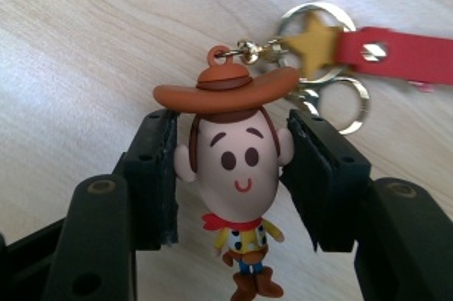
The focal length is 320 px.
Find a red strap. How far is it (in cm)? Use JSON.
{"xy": [427, 59], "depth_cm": 11.7}
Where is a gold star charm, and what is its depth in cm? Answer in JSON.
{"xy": [312, 45], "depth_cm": 12.1}
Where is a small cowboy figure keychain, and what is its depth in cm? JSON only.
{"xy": [238, 151], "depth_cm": 8.3}
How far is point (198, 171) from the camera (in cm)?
9.0
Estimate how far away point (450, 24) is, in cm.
12.4
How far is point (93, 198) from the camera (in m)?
0.066
